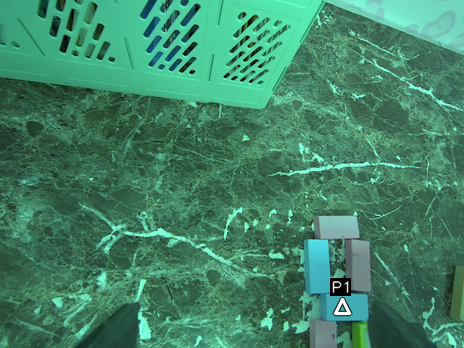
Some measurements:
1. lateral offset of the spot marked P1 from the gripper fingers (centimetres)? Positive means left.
-10.7
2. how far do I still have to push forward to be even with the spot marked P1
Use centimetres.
13.4
